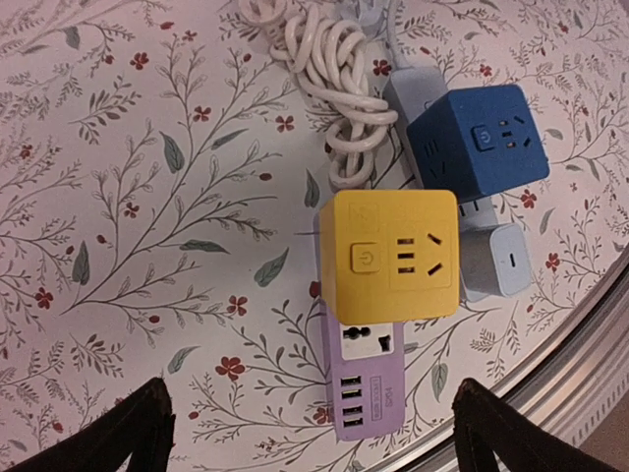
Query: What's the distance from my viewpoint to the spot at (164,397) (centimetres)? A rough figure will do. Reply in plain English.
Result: Along the camera's viewing axis, the spot at (164,397) is 9cm out.
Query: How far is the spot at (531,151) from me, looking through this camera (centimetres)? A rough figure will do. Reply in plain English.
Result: The image puts the spot at (531,151) at a depth of 16cm.
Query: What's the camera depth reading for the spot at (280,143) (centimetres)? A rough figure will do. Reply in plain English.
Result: The distance between the lens and the spot at (280,143) is 23cm.
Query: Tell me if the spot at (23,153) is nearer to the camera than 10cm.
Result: Nope.
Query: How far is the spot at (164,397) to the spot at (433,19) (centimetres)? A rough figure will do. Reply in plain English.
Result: distance from the spot at (164,397) to the spot at (433,19) is roughly 34cm
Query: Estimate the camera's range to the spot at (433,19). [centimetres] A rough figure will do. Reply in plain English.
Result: The distance from the camera to the spot at (433,19) is 25cm.
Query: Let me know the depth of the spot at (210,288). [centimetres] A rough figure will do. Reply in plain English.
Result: The spot at (210,288) lies at roughly 22cm from the camera.
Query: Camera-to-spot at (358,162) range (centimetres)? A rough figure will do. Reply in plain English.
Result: The camera is separated from the spot at (358,162) by 22cm.
